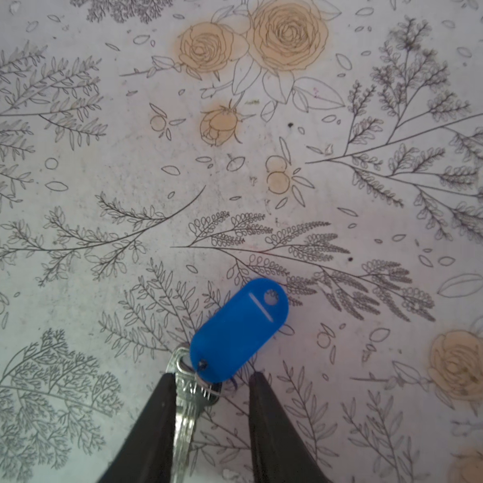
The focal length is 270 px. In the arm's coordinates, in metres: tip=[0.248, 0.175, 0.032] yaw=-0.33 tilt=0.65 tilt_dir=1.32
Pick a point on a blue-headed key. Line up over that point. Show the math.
Blue-headed key: at (248, 320)
Where the gripper would land: (212, 374)
Error right in the picture ~ 0.014 m
Error up in the picture ~ 0.020 m
Picture right, in the arm's axes = (cos(yaw), sin(yaw)) = (cos(-0.33), sin(-0.33)) = (0.946, -0.324)
Picture up, in the arm's axes = (-sin(yaw), cos(yaw)) = (0.324, 0.946)
Move = error right * picture right + error up * picture up = 0.014 * (0.946, -0.324) + 0.020 * (0.324, 0.946) = (0.020, 0.014) m
New position = tip + move = (0.248, 0.175) + (0.020, 0.014) = (0.268, 0.189) m
Length of the move = sqrt(0.020**2 + 0.014**2) = 0.024 m
Lined up before moving (within 0.02 m)? 0.024 >= 0.02, so no
